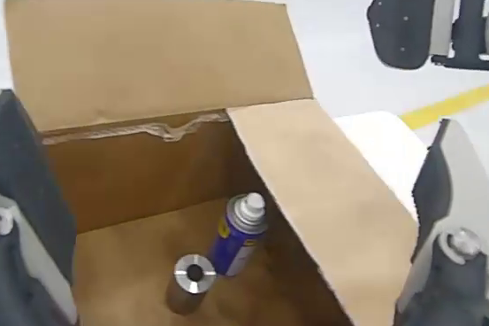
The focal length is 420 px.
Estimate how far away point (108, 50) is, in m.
0.377
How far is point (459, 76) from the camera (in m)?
2.478
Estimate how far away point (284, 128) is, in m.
0.424
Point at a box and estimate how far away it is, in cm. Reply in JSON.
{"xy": [161, 109], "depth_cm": 38.7}
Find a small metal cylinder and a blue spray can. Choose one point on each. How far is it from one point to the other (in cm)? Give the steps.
Small metal cylinder: pixel (193, 277), depth ≈ 39.4 cm
Blue spray can: pixel (243, 222), depth ≈ 39.8 cm
Offset across the image ≈ 7.0 cm
Depth offset = 39.8 − 39.4 = 0.4 cm
Total distance = √(offset across the image² + depth offset²) = √(7.0² + 0.4²) = 7.0 cm
